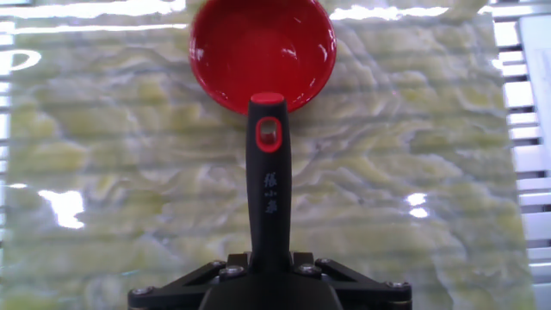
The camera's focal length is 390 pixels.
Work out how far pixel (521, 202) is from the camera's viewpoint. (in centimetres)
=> 45.9cm.
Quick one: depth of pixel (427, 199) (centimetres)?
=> 45.8cm.
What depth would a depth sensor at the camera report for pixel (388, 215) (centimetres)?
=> 45.4cm.
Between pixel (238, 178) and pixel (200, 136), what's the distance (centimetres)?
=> 6.9cm.
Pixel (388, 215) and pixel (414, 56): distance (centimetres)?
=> 20.0cm.
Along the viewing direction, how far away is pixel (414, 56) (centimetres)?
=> 48.6cm.
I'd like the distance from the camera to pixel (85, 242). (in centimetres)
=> 44.4cm.
